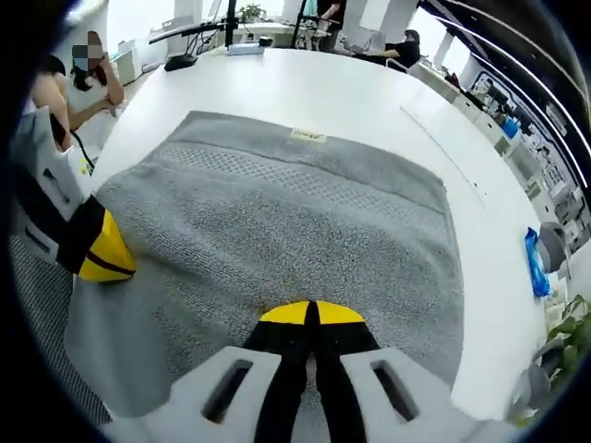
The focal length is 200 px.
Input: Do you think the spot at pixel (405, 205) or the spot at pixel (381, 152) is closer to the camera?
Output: Going with the spot at pixel (405, 205).
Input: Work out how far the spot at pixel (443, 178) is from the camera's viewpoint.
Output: 9.2 inches or so.
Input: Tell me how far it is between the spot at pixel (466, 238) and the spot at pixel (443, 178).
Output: Estimated: 3.9 inches.
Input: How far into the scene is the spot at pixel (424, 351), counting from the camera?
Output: The camera is 4.2 inches from the spot at pixel (424, 351).
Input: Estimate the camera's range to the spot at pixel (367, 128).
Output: The spot at pixel (367, 128) sits about 9.9 inches away.
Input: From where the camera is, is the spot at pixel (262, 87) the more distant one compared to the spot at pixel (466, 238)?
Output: yes
